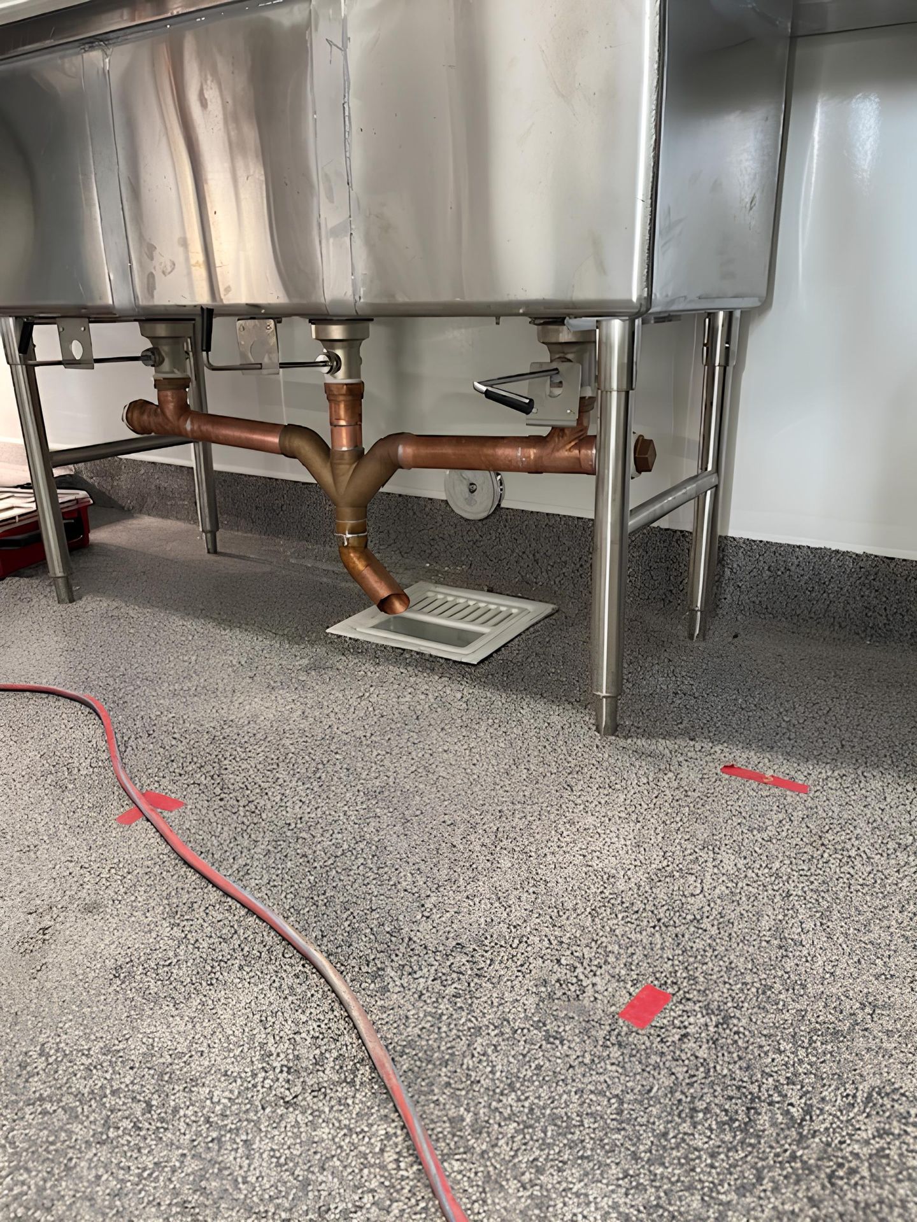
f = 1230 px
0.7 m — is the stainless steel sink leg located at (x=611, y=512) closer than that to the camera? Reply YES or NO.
NO
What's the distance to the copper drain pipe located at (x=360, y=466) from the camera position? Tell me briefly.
The camera is 2.0 m from the copper drain pipe located at (x=360, y=466).
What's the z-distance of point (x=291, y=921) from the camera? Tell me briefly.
About 1.4 m from the camera.
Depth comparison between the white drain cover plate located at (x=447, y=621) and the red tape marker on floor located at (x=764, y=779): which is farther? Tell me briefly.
That would be the white drain cover plate.
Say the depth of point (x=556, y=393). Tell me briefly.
That's 1.8 m.
